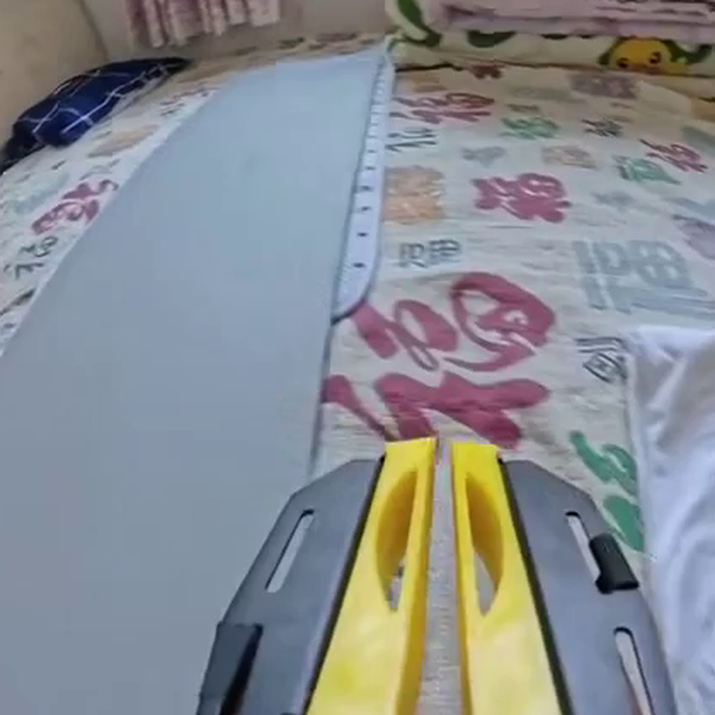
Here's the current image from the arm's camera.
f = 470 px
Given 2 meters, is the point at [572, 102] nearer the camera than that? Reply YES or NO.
YES
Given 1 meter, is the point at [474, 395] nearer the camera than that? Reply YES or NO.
YES
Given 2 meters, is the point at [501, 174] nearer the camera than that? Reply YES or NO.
YES
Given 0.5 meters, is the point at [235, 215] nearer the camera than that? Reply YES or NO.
NO
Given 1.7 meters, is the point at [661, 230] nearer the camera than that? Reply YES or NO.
YES
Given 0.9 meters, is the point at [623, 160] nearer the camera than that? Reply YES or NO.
NO
